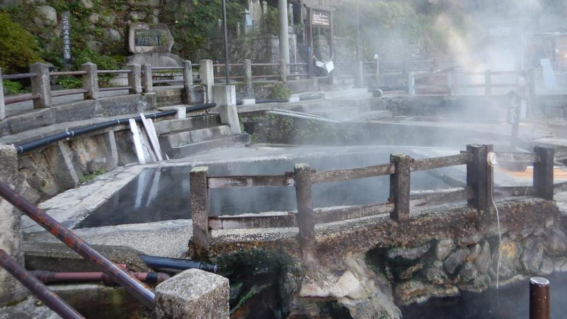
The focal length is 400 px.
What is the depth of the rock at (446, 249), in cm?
562.1
